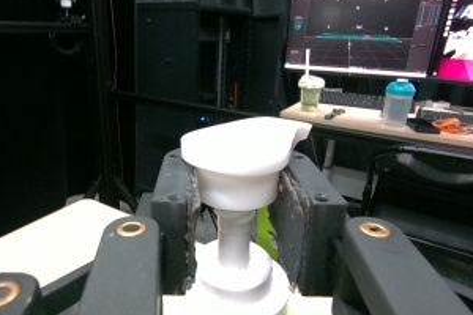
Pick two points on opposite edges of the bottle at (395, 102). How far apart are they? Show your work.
Physical span ≈ 7.8 cm
Endpoints: (386, 100), (410, 106)
Span in pixels = sqrt((410 - 386)^2 + (106 - 100)^2) = 25 px
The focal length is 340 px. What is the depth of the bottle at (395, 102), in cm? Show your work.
Distance from the camera = focal length * physical span / span in pixels = 340 * 7.8 / 25 = 106.1 cm
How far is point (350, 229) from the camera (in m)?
0.072
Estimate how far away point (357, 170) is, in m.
1.694
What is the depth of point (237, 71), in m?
2.222
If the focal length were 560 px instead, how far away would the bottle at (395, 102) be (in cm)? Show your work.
Distance from the camera = focal length * physical span / span in pixels = 560 * 7.8 / 25 = 174.7 cm
